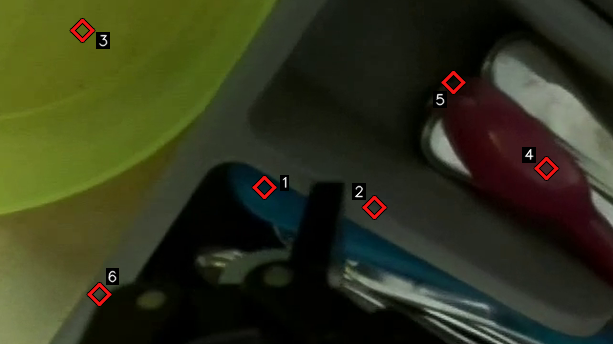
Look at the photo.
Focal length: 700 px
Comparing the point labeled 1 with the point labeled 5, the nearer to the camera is the point labeled 1.
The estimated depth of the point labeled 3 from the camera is 18.7 cm.
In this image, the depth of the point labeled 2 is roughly 16.1 cm.
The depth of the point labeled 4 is 17.6 cm.
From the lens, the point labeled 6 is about 17.2 cm away.
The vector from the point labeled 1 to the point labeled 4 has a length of 7.3 cm.
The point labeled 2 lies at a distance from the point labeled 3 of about 8.9 cm.
